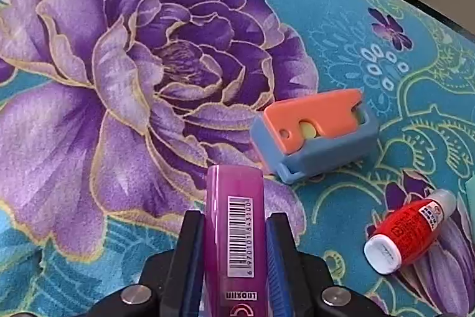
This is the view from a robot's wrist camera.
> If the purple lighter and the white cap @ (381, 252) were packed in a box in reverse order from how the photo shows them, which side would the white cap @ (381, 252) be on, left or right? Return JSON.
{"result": "left"}
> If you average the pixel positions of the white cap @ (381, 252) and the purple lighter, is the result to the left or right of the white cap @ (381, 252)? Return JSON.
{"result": "left"}
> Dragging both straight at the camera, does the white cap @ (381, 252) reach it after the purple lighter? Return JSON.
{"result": "yes"}
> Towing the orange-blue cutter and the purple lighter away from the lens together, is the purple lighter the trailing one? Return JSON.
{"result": "yes"}
